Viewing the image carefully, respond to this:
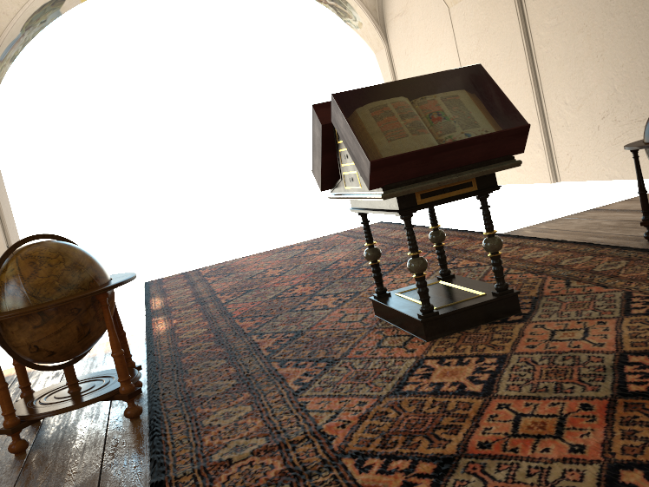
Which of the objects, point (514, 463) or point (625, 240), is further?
point (625, 240)

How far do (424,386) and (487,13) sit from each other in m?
12.7

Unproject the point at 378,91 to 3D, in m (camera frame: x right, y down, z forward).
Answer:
(0.41, -1.14, 5.74)

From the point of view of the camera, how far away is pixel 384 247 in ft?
36.8

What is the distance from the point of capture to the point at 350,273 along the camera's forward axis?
379 inches

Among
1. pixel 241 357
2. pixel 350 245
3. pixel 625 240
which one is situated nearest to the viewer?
pixel 241 357

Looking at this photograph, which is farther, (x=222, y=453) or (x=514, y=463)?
(x=222, y=453)

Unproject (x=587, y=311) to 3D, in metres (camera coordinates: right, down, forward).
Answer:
(1.91, 0.49, 5.48)

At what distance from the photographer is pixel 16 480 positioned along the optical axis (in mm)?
4963

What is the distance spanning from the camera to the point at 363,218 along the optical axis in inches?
267

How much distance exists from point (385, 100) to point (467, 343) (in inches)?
73.8

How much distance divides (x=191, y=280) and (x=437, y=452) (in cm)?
940

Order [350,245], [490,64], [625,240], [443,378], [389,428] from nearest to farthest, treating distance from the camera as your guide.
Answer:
[389,428]
[443,378]
[625,240]
[350,245]
[490,64]

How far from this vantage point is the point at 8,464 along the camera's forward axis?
5.32 metres

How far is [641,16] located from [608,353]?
28.1ft

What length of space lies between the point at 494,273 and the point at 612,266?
149 centimetres

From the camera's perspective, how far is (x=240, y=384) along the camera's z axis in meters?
5.80

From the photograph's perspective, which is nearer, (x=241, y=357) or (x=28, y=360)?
(x=28, y=360)

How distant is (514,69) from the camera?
15297 millimetres

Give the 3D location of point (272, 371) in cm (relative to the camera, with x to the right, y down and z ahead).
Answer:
(-39, 97, 590)

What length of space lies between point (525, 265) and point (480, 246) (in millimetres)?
1790

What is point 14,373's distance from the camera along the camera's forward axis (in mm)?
8491

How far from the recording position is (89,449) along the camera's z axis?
205 inches
